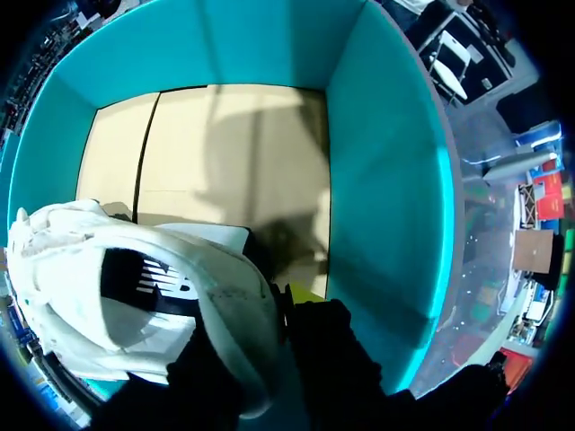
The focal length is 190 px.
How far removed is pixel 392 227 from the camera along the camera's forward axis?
0.09 meters

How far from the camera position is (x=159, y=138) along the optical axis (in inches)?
6.83

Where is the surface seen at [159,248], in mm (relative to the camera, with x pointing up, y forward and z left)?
(-16, 78, 59)

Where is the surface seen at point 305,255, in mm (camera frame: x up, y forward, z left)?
(-39, 182, -23)

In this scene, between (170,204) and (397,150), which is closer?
(397,150)

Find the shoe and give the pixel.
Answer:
(136,297)

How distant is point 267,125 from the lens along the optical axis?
0.19 m

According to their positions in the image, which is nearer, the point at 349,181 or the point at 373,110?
the point at 373,110

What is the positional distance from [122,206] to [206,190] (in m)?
0.11

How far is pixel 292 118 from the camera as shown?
18.9 centimetres

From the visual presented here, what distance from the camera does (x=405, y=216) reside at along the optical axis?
0.08 metres

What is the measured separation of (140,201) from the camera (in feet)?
0.55

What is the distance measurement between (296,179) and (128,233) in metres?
0.15

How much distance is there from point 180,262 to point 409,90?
14.0 cm

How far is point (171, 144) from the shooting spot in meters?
0.17

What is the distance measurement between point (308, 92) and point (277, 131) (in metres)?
0.07

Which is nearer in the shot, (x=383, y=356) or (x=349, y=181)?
(x=383, y=356)

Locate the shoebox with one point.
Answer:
[205, 235]

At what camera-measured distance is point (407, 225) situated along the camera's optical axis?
0.255ft
